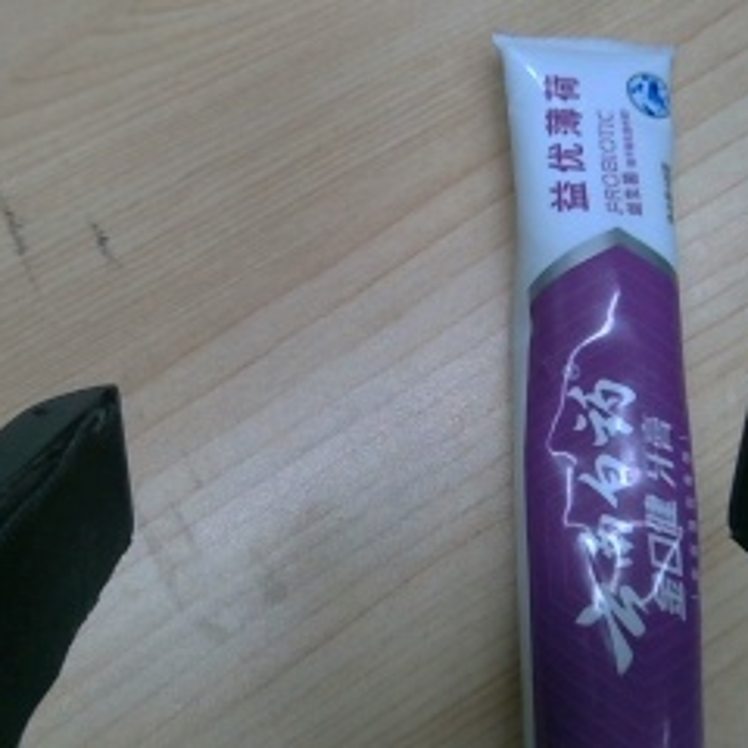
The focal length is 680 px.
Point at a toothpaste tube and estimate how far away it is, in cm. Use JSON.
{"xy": [606, 478], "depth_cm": 13.0}
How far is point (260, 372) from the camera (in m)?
0.164
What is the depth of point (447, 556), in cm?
14.7
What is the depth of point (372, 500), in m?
0.152
